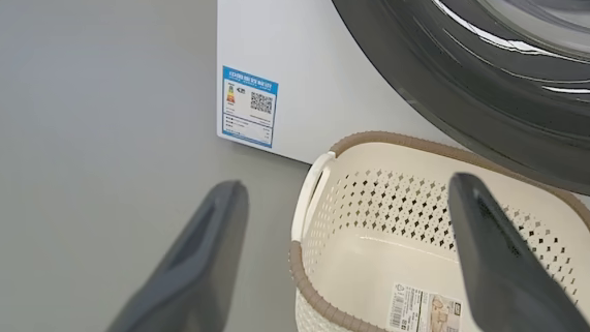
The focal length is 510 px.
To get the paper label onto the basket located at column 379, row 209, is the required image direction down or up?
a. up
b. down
a
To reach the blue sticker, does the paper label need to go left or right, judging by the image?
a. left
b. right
a
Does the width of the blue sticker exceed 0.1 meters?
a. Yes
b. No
b
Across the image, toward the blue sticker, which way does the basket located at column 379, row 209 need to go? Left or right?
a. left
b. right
a
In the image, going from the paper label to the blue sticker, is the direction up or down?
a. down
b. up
b
